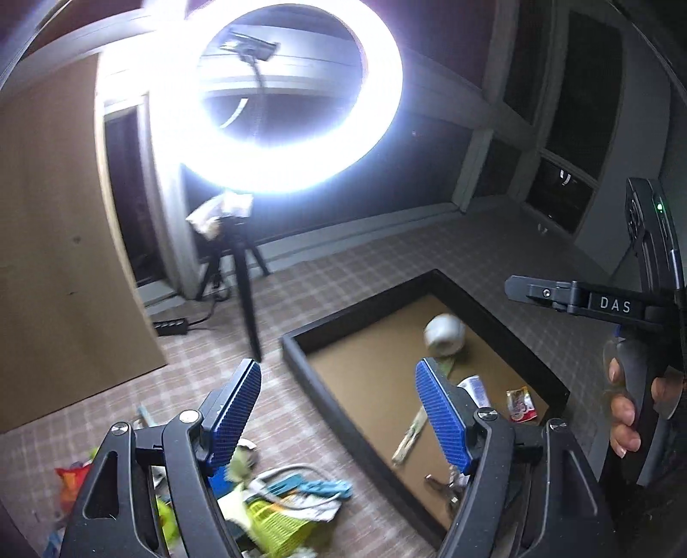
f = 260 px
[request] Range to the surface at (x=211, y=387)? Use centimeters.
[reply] 29.7 cm
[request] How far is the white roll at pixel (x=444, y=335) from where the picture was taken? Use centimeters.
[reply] 35.2 cm
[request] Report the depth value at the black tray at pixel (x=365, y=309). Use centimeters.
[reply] 39.2 cm
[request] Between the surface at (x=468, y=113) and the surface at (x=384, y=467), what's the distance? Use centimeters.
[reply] 80.9 cm
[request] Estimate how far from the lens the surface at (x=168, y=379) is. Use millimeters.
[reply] 289 mm
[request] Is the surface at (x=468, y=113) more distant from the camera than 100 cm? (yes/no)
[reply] no
